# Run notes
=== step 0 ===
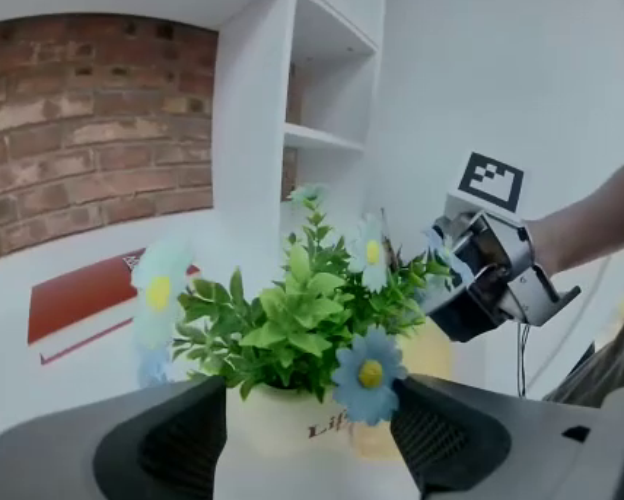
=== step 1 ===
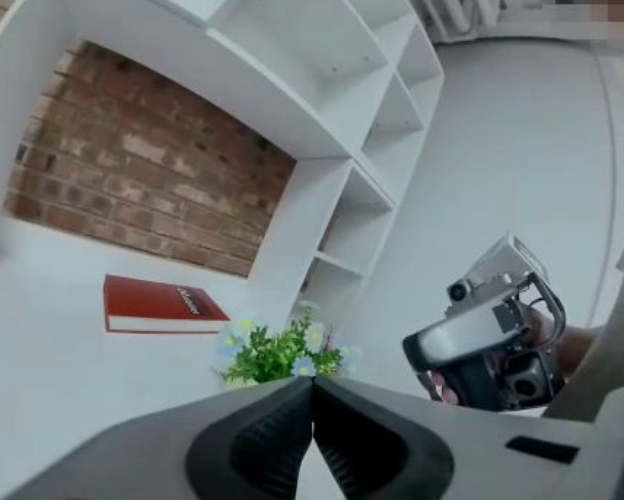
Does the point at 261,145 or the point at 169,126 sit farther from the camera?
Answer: The point at 261,145.
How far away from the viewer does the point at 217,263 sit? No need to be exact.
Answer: About 702 millimeters.
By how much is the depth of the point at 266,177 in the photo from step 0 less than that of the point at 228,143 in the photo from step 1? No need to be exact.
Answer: 258 millimeters.
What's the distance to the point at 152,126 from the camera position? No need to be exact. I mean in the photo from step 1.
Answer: About 468 millimeters.
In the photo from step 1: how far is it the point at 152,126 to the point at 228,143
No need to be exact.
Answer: About 220 millimeters.
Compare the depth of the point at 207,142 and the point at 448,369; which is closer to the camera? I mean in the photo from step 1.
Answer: The point at 448,369.
